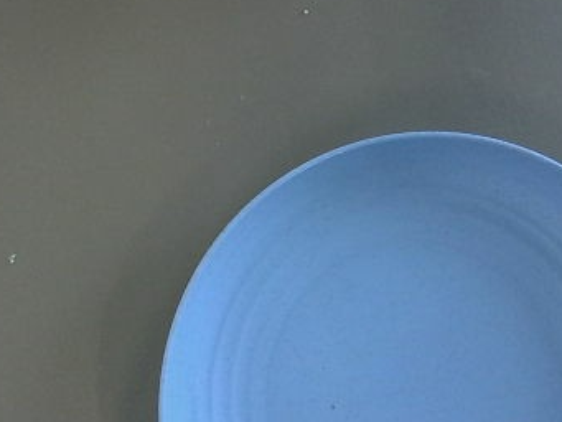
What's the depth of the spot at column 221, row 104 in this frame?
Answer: 13.5 inches
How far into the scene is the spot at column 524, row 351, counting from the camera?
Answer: 13.7 inches
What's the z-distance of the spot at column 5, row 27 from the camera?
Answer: 13.1 inches
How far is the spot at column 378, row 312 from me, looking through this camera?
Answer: 13.5 inches
